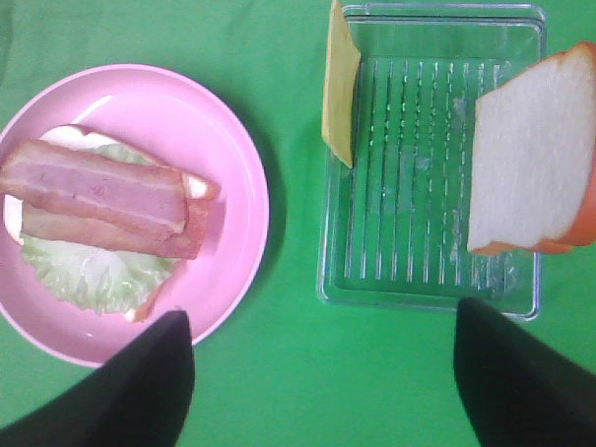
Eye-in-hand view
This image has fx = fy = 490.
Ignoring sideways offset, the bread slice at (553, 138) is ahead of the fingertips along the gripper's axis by 13.9 cm.
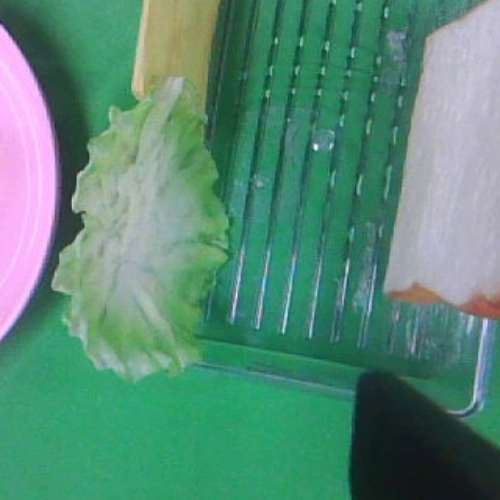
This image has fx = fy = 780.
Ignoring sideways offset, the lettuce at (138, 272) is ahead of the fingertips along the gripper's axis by 16.0 cm.
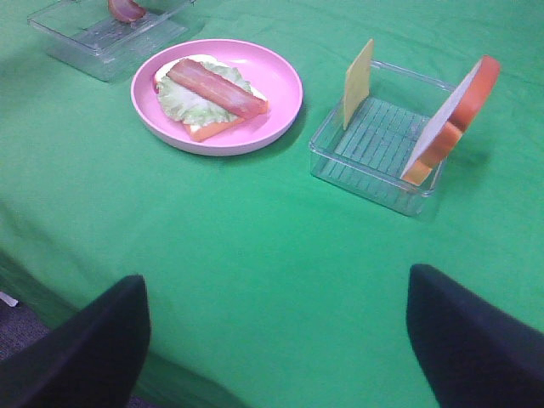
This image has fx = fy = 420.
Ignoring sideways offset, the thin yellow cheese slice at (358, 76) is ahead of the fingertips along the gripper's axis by 42.5 cm.
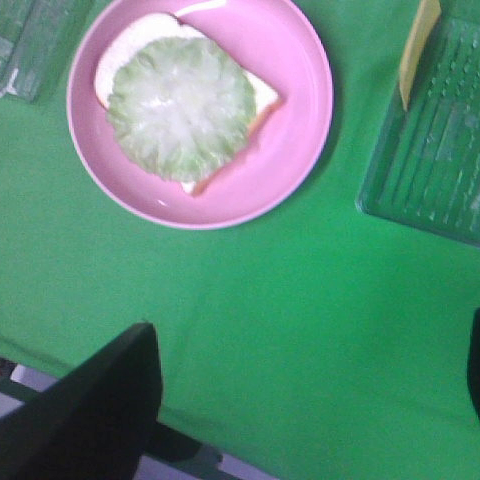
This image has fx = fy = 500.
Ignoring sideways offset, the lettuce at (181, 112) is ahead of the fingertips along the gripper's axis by 29.7 cm.
